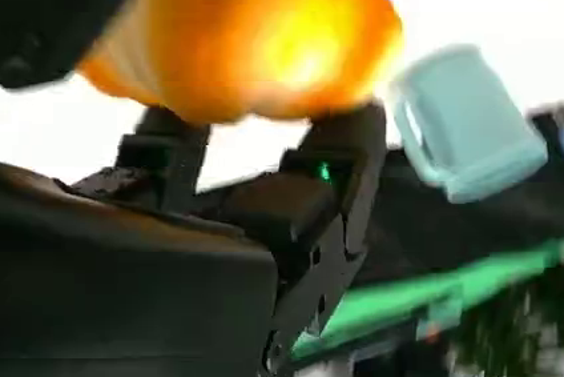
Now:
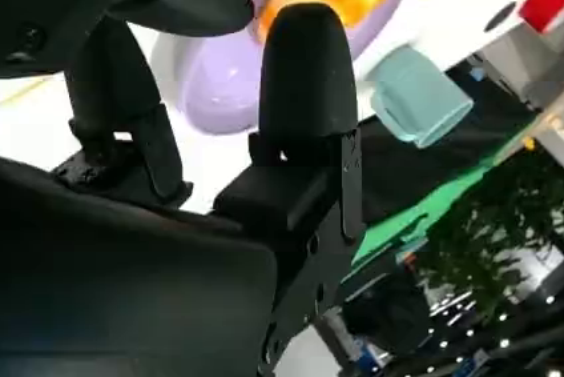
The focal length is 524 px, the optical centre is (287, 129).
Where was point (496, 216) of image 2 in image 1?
[550, 313]
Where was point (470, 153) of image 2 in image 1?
[531, 231]
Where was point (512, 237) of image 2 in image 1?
[563, 344]
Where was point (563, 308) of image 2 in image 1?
out of view
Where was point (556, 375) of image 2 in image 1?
out of view
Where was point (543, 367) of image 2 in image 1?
out of view
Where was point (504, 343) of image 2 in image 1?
out of view
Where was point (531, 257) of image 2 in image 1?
out of view
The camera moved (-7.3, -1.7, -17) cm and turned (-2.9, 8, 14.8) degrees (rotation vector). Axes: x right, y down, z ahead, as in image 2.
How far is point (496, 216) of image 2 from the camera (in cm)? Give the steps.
Match in image 1: (550, 313)
Lens distortion: small
Without the rotation = (550, 313) rotated by (2.9, -8, -14.8) degrees = (493, 215)
Disparity in x = 493 - 496 = -3 px, too small to triangulate
Depth by eye ~ 373.4 cm
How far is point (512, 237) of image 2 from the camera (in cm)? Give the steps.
Match in image 1: (563, 344)
Lens distortion: small
Without the rotation = (563, 344) rotated by (2.9, -8, -14.8) degrees = (510, 239)
Disparity in x = 510 - 512 = -2 px, too small to triangulate
Depth by eye ~ 373.8 cm
